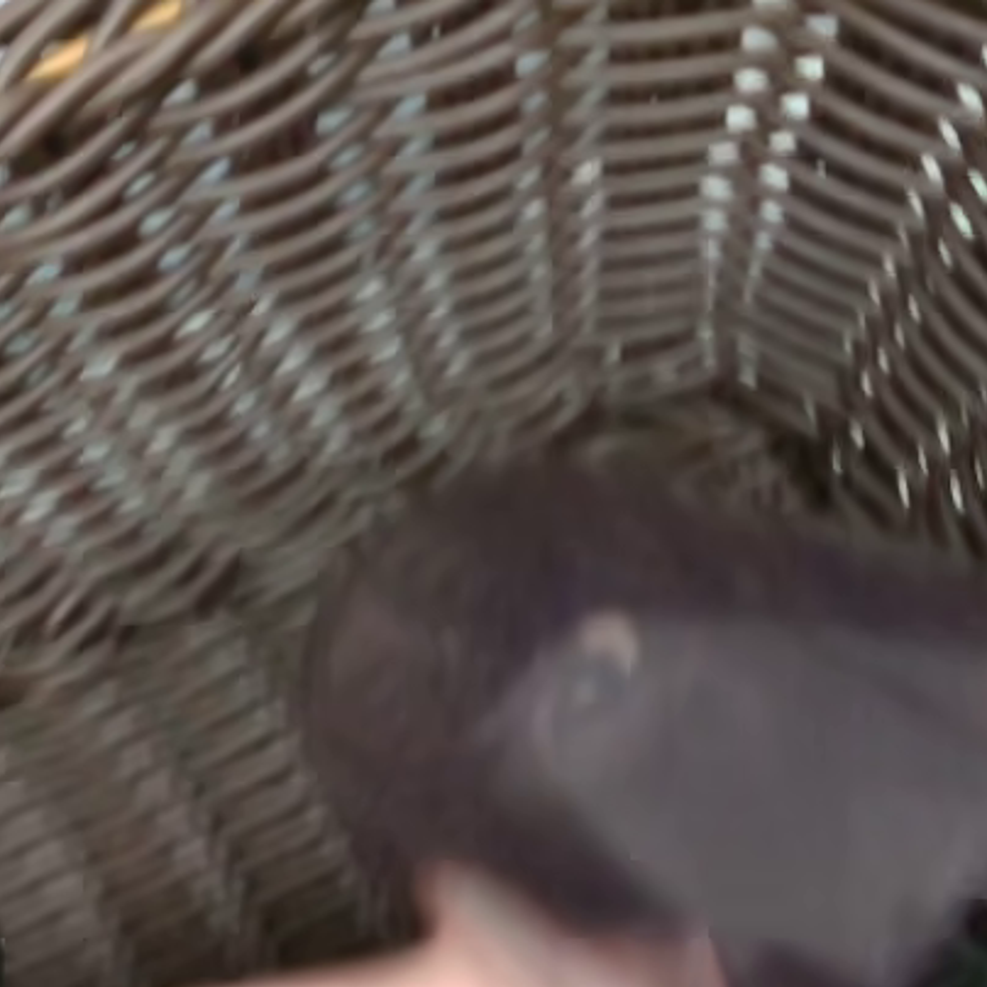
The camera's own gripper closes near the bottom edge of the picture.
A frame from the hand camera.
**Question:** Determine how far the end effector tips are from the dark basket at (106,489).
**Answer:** ~10.6 cm

